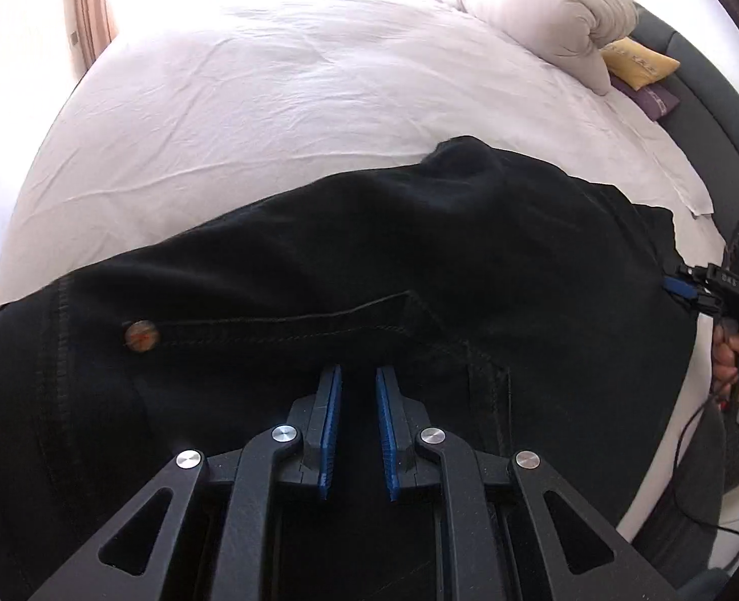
At which pixel can you see a metal button, and how far away, in cm?
=> <142, 335>, 10 centimeters
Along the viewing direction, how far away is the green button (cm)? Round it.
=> Not in the image
